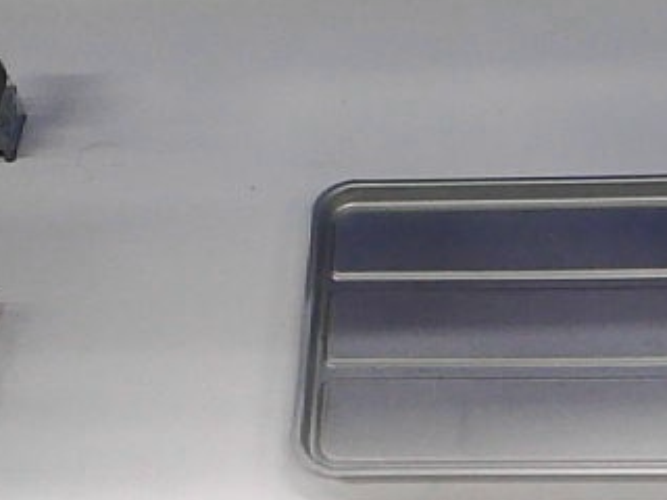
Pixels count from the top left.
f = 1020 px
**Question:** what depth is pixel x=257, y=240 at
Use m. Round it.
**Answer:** about 0.45m

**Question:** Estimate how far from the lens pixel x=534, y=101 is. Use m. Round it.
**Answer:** about 0.49m

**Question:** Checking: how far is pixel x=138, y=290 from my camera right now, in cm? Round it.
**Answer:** about 44cm

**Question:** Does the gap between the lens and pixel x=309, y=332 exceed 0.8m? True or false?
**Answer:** false

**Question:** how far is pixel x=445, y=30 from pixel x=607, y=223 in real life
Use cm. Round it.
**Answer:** about 15cm

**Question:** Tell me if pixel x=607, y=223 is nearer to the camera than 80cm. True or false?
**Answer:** true

